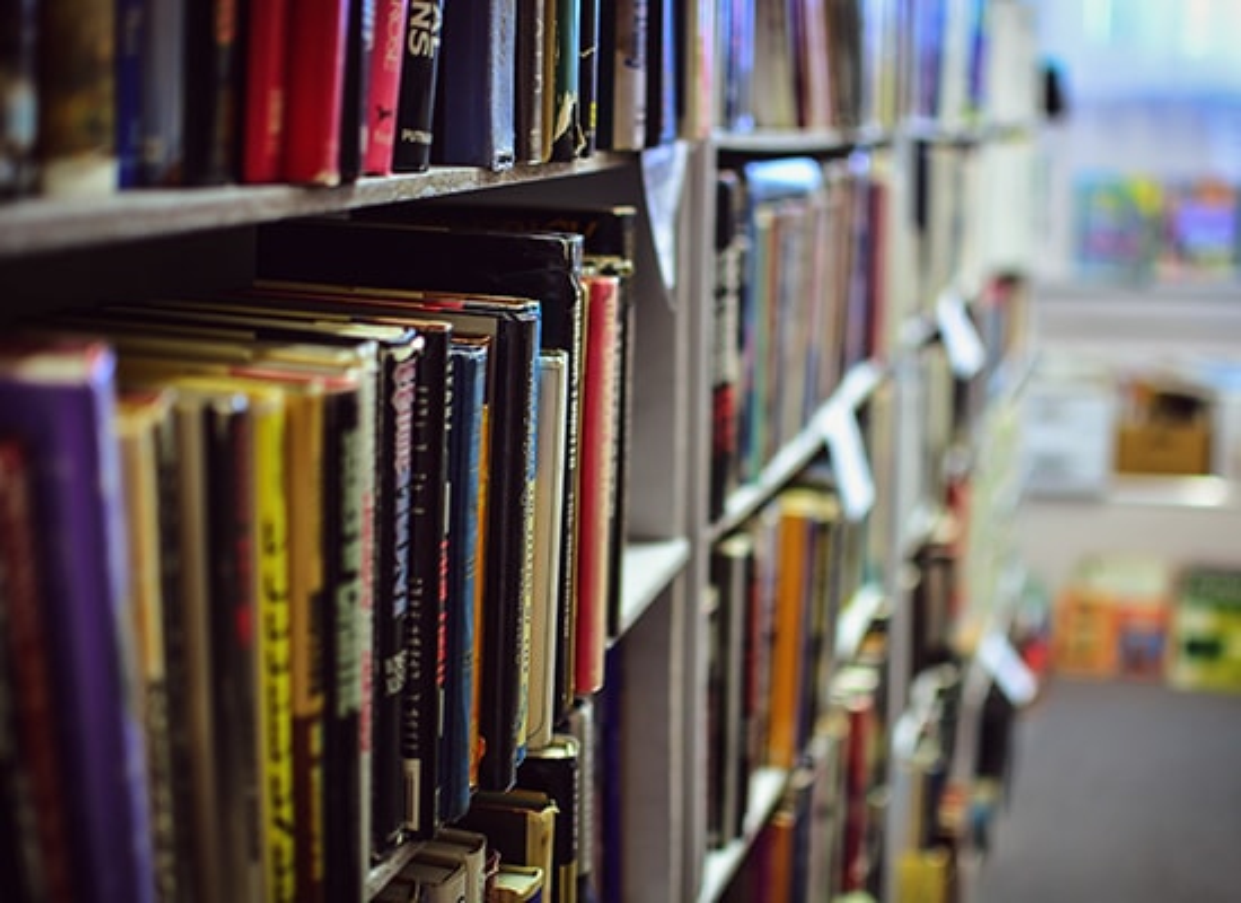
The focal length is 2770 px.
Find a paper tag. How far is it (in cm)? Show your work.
Location: (664, 202)
Endpoints: (664, 145), (669, 292)
Apparent size = sqrt((669 - 664)^2 + (292 - 145)^2) = 147 px
Actual size: about 9.1 cm
Distance from the camera = focal length * actual size / apparent size = 2770 * 9.1 / 147 = 171.5 cm
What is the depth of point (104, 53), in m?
1.098
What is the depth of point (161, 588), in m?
1.130
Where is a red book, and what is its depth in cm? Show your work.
Location: (596, 484)
Endpoints: (587, 691), (605, 276)
Apparent size = sqrt((605 - 587)^2 + (691 - 276)^2) = 415 px
Actual size: about 23.1 cm
Distance from the camera = focal length * actual size / apparent size = 2770 * 23.1 / 415 = 154.2 cm
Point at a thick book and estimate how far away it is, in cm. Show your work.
Location: (463, 567)
Endpoints: (454, 820), (468, 337)
Apparent size = sqrt((468 - 454)^2 + (820 - 337)^2) = 483 px
Actual size: about 23.6 cm
Distance from the camera = focal length * actual size / apparent size = 2770 * 23.6 / 483 = 135.3 cm
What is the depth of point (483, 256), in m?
1.445
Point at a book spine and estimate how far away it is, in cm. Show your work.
Location: (425, 592)
Endpoints: (420, 836), (434, 335)
Apparent size = sqrt((434 - 420)^2 + (836 - 335)^2) = 501 px
Actual size: about 23.9 cm
Distance from the camera = focal length * actual size / apparent size = 2770 * 23.9 / 501 = 132.1 cm
